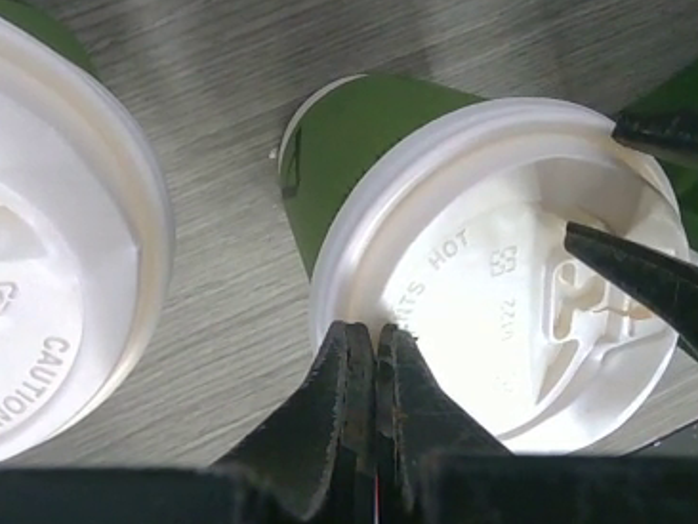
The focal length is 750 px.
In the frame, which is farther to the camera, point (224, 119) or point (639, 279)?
point (224, 119)

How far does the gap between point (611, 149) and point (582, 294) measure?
34 millimetres

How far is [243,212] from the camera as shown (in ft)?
0.847

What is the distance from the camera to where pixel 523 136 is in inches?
5.64

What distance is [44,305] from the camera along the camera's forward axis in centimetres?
12.9

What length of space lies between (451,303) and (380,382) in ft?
0.150

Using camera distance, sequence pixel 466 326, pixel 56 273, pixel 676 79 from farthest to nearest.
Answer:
pixel 676 79
pixel 466 326
pixel 56 273

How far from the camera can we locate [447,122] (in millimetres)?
144

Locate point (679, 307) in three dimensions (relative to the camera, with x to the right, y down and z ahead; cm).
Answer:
(5.5, 0.8, 12.1)

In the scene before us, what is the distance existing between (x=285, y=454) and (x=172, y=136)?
17.5 centimetres

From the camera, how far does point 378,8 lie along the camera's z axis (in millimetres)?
240

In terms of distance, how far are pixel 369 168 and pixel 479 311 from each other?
39 mm

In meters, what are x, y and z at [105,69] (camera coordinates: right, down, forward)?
(-0.072, -0.058, 0.226)

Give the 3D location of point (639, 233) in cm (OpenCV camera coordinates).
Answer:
(6.2, -0.6, 15.6)

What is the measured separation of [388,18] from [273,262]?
0.305 feet

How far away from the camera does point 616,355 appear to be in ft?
0.563

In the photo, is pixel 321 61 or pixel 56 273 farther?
pixel 321 61

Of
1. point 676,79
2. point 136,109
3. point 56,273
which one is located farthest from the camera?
point 676,79

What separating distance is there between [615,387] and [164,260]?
0.352ft

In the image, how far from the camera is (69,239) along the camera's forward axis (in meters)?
0.123

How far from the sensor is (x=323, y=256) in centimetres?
15.2

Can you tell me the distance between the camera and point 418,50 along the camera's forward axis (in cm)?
24.9

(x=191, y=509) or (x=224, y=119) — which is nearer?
(x=191, y=509)
